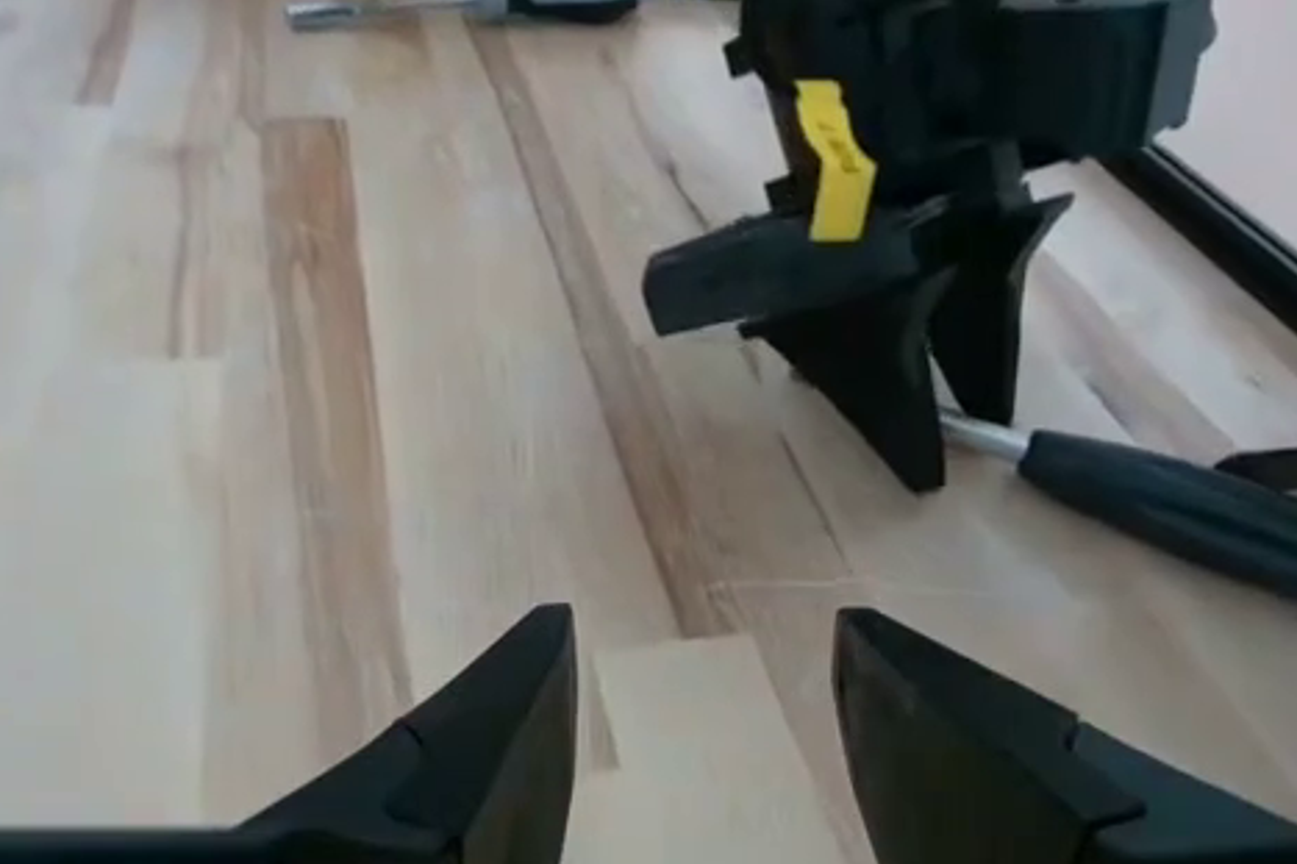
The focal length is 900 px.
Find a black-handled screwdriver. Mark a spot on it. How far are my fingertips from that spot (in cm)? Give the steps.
Where the fingertips would meet: pixel (713, 650), depth ~ 10.9 cm
Black-handled screwdriver: pixel (1259, 534), depth ~ 26.6 cm
Ahead = object depth - fingertip depth = 26.6 - 10.9 = 15.7 cm
Right of the fingertips ~ 17.8 cm
Down from the fingertips ~ -0.7 cm
Straight-line distance = sqrt(ahead**2 + right**2 + down**2) = sqrt(15.7**2 + 17.8**2 + (-0.7)**2) = 23.7 cm
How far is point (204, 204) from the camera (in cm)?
32.7
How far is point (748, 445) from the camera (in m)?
0.287
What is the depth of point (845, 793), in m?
0.209
